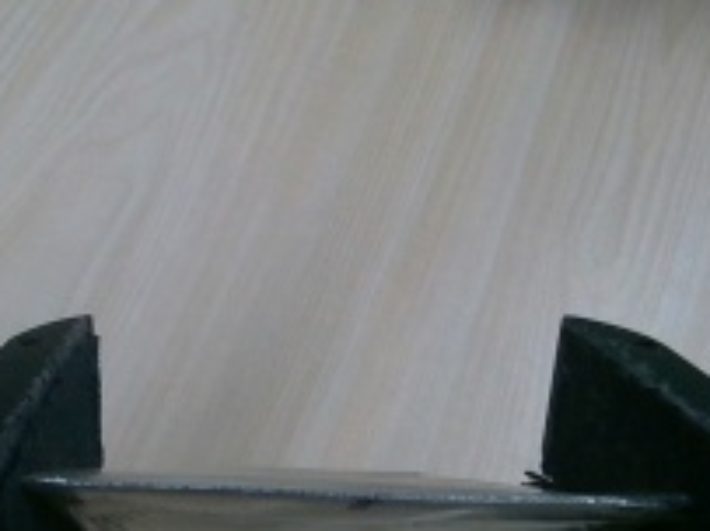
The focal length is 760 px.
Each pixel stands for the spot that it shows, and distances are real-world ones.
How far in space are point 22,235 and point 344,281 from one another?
0.357ft

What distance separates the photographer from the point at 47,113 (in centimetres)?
26.5

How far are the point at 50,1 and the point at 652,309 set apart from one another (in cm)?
24.6

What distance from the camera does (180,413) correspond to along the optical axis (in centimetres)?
22.7

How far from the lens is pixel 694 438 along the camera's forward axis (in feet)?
0.253

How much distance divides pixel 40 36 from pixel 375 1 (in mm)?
130

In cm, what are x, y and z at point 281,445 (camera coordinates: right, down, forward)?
(-2.3, 5.5, 22.8)

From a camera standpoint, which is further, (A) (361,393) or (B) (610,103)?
(B) (610,103)

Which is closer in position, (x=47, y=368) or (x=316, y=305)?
(x=47, y=368)

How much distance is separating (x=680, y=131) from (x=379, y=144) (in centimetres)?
11.4

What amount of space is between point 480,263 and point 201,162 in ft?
0.338

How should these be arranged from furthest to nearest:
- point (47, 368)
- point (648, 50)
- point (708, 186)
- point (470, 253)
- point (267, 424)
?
point (648, 50) → point (708, 186) → point (470, 253) → point (267, 424) → point (47, 368)

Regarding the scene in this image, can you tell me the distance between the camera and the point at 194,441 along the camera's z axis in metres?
0.224

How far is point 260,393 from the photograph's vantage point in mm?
234

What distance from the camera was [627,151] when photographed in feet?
0.968

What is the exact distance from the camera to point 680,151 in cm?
29.9

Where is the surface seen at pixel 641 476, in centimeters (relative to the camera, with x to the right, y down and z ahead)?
(3.1, 2.3, 8.5)

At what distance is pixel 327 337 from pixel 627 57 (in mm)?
168

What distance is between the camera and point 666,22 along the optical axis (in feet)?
1.067

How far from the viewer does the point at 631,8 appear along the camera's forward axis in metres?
0.326

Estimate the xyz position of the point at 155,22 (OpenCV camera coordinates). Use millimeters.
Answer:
(-77, -93, 289)

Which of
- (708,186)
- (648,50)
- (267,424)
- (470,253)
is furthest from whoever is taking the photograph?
(648,50)
